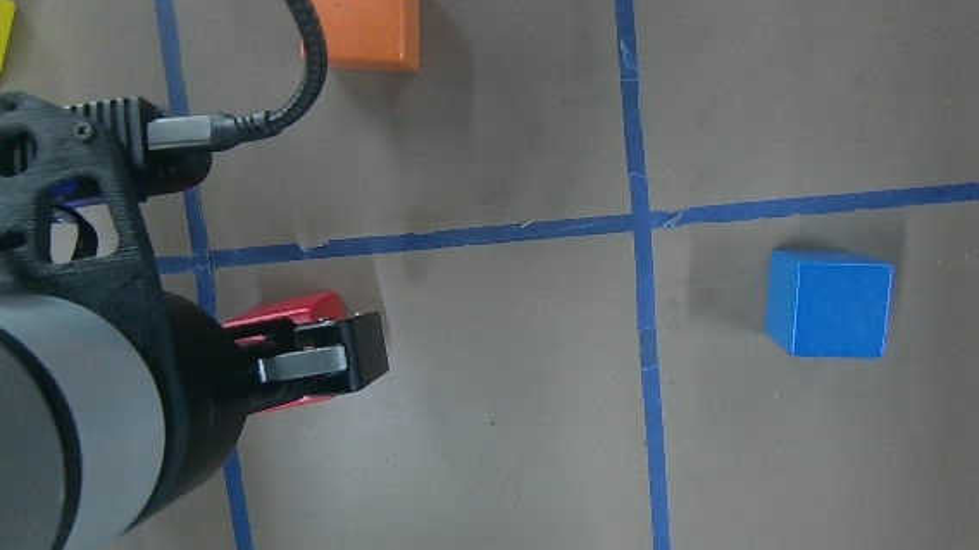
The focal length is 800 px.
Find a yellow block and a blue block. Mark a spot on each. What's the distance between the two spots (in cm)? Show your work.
Yellow block: at (6, 4), depth ≈ 41.3 cm
Blue block: at (829, 295), depth ≈ 40.2 cm
Difference across the image ≈ 44.9 cm
Depth difference = 41.3 - 40.2 = 1.1 cm
Straight-line distance = sqrt(difference across the image^2 + depth difference^2) = sqrt(44.9^2 + 1.1^2) = 44.9 cm
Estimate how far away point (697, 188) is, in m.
0.443
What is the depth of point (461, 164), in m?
0.439
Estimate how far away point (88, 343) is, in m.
0.198
